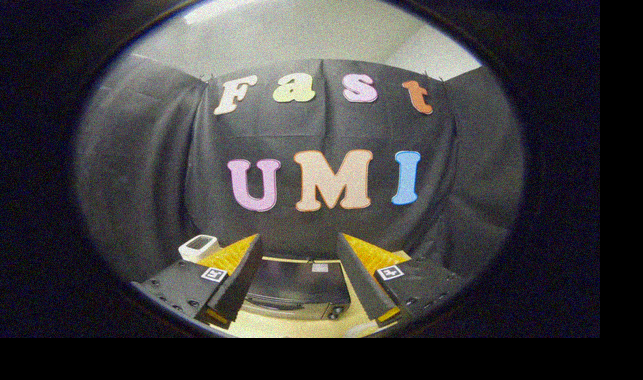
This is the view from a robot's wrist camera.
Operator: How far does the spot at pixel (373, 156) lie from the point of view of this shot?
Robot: 66.1cm
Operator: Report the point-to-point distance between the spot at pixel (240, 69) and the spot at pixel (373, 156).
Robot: 114.1cm
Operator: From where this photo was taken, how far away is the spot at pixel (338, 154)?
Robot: 68.1cm
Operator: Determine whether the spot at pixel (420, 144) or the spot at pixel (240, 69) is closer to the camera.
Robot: the spot at pixel (420, 144)
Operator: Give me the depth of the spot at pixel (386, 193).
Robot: 66.5cm
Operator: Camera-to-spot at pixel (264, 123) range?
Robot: 74.5cm
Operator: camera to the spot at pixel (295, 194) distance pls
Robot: 71.7cm
